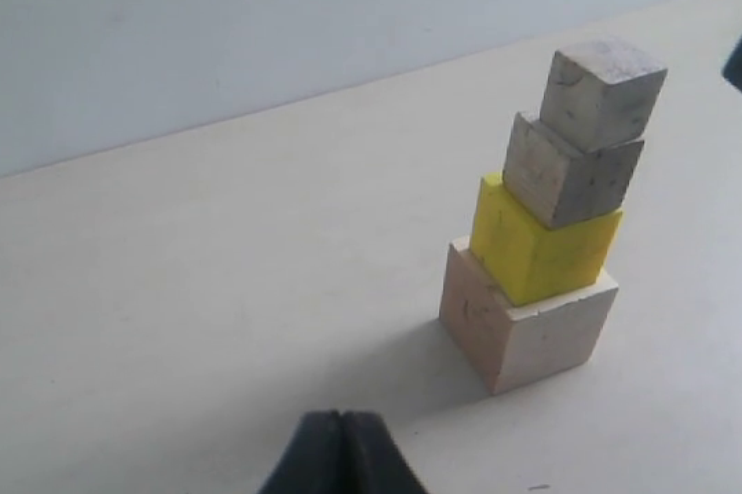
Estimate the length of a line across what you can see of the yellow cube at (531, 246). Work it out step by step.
Actual span ≈ 8.1 cm
Edge pixels: (473, 229), (601, 267)
Span in the image = √((601 − 473)² + (267 − 229)²) = 134 px
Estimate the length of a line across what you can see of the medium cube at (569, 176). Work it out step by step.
Actual span ≈ 6.7 cm
Edge pixels: (505, 162), (625, 190)
Span in the image = √((625 − 505)² + (190 − 162)²) = 123 px
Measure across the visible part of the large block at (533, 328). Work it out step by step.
Actual span ≈ 11.0 cm
Edge pixels: (440, 305), (595, 344)
Span in the image = √((595 − 440)² + (344 − 305)²) = 160 px
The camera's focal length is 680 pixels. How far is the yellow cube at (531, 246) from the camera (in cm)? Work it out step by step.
Depth = focal length × actual span / span in the image = 680 × 8.1 / 134 = 41.1 cm
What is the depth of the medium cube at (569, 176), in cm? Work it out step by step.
Depth = focal length × actual span / span in the image = 680 × 6.7 / 123 = 37.0 cm
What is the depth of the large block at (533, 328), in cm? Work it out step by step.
Depth = focal length × actual span / span in the image = 680 × 11.0 / 160 = 46.8 cm
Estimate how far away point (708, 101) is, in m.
0.73
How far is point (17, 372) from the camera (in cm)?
48.9
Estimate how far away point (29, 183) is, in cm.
64.1
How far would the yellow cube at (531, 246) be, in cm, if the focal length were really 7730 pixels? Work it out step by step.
Depth = focal length × actual span / span in the image = 7730 × 8.1 / 134 = 467.3 cm
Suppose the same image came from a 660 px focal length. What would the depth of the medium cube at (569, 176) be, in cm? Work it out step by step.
Depth = focal length × actual span / span in the image = 660 × 6.7 / 123 = 36.0 cm
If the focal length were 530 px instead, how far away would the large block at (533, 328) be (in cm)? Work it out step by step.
Depth = focal length × actual span / span in the image = 530 × 11.0 / 160 = 36.4 cm
